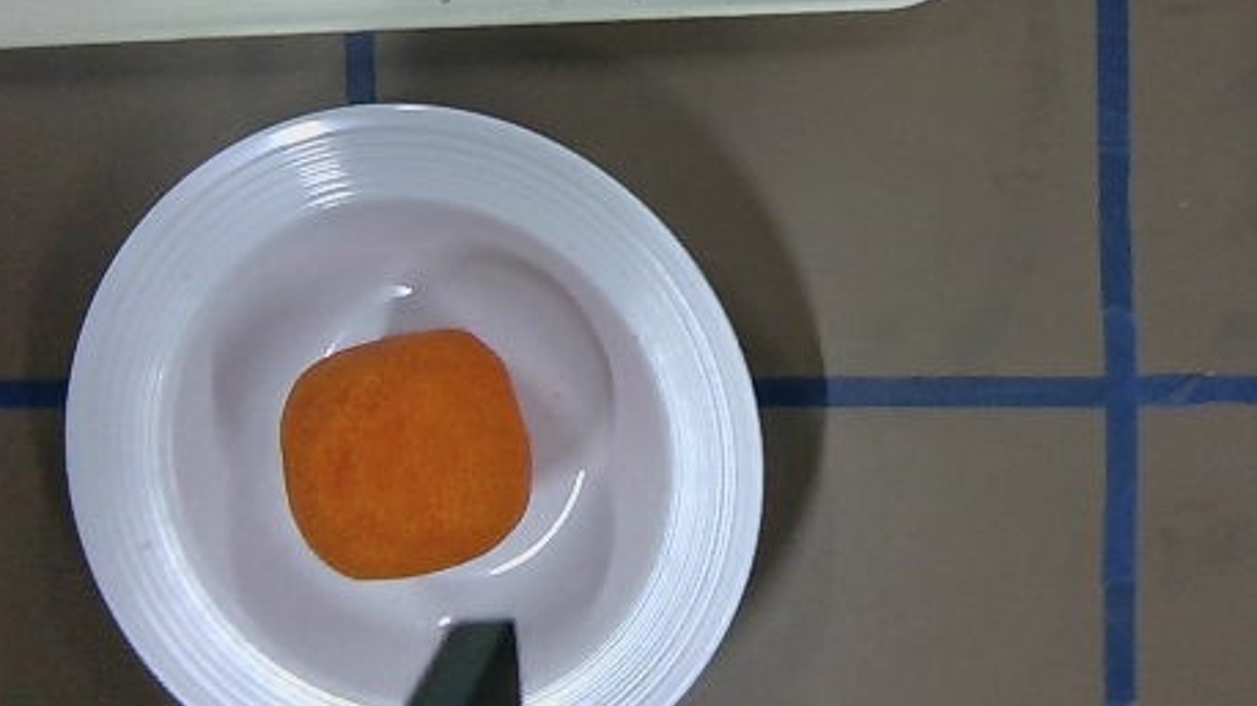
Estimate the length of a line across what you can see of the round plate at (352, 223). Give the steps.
Physical size ~ 22.0 cm
Edges: (69, 432), (757, 458)
Size in the image = sqrt((757 - 69)**2 + (458 - 432)**2) = 688 px
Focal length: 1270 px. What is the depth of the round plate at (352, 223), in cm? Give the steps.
Distance from the camera = focal length * physical size / size in the image = 1270 * 22.0 / 688 = 40.6 cm
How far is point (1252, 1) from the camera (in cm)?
38.8
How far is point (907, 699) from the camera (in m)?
0.416
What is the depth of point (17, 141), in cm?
42.9
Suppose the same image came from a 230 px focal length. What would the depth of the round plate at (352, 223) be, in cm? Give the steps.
Distance from the camera = focal length * physical size / size in the image = 230 * 22.0 / 688 = 7.4 cm
